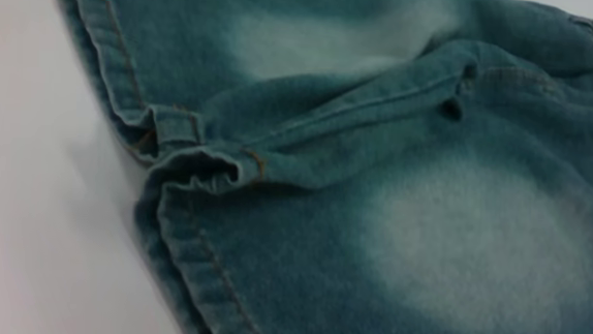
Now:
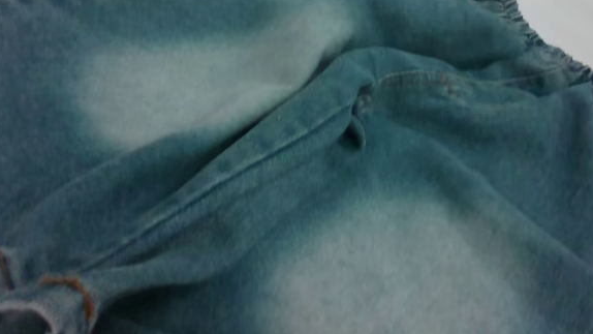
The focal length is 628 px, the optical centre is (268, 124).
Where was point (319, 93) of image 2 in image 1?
[429, 63]
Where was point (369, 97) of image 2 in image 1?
[470, 82]
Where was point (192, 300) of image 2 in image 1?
[316, 196]
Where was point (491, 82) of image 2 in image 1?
[581, 90]
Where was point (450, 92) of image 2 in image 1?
[545, 91]
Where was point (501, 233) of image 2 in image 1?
[583, 210]
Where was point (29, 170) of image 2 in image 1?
[194, 84]
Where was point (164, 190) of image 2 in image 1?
[297, 115]
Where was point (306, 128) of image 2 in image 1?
[418, 87]
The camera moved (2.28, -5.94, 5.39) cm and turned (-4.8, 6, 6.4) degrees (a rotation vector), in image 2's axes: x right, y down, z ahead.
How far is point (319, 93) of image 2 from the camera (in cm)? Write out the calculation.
In image 1: (429, 63)
Lens distortion: small
With the camera's turn undone = (429, 63) rotated by (4.8, -6, -6.4) degrees = (352, -3)
Shift in y = -3 - 93 = -96 px
Pixels from centre = -3 - 124 = -127 px
Depth = (focal length · move down - pixels from centre · move ahead) / shift = (628 · (-5.94) - (-127) · 5.39) / (-96) = (-3730.32 - (-684.53)) / (-96) = -3045.79 / (-96) = 31.7 cm
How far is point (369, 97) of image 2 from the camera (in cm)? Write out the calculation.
In image 1: (470, 82)
Lens distortion: small
With the camera's turn undone = (470, 82) rotated by (4.8, -6, -6.4) degrees = (393, 12)
Shift in y = 12 - 97 = -85 px
Pixels from centre = 12 - 124 = -112 px
Depth = (focal length · move down - pixels from centre · move ahead) / shift = (628 · (-5.94) - (-112) · 5.39) / (-85) = (-3730.32 - (-603.68)) / (-85) = -3126.64 / (-85) = 36.8 cm
